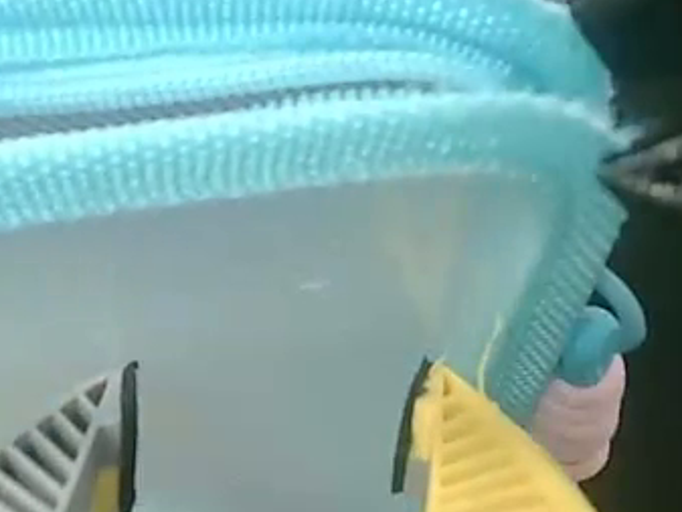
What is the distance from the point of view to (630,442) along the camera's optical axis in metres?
0.304

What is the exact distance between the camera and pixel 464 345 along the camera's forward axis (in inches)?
6.13

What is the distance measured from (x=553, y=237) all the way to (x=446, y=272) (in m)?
0.016

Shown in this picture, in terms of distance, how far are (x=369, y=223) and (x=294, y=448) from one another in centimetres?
6.5

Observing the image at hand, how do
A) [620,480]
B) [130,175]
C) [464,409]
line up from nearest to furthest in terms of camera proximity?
[130,175] < [464,409] < [620,480]

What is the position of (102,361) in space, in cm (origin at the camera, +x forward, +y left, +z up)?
(14.7, 3.9, -1.7)

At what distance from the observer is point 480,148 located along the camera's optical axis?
0.113 metres

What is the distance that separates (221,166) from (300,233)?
2.6cm

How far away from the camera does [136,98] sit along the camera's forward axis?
111 mm

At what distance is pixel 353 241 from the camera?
0.130 meters

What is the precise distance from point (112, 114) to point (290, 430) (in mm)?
79

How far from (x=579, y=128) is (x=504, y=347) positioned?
49 millimetres

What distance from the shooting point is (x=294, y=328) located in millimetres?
146

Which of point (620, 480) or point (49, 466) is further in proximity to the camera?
point (620, 480)

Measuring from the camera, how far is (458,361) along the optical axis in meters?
0.158

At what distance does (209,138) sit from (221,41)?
13 millimetres

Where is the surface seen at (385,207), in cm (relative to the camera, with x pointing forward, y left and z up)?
(12.5, -0.6, 0.7)

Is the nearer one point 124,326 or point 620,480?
point 124,326

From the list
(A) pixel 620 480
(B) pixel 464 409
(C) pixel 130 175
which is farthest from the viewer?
(A) pixel 620 480

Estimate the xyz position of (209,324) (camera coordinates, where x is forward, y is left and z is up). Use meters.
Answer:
(0.143, 0.020, -0.011)

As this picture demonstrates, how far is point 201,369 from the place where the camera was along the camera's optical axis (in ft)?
0.500

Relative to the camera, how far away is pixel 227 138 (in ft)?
0.336
